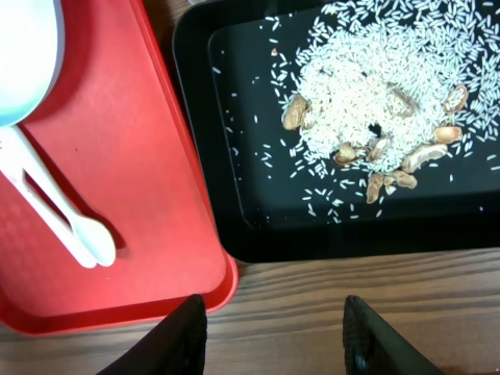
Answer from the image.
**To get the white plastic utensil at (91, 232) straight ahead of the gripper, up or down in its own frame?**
down

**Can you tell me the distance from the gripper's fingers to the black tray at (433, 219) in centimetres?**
21.5 cm

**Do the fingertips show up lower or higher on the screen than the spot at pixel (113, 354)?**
higher

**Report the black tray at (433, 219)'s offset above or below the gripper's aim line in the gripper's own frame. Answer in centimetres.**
down: 6.3 cm

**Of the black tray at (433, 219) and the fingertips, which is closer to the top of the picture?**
the black tray at (433, 219)

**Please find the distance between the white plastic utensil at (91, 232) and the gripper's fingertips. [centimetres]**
27.9 cm

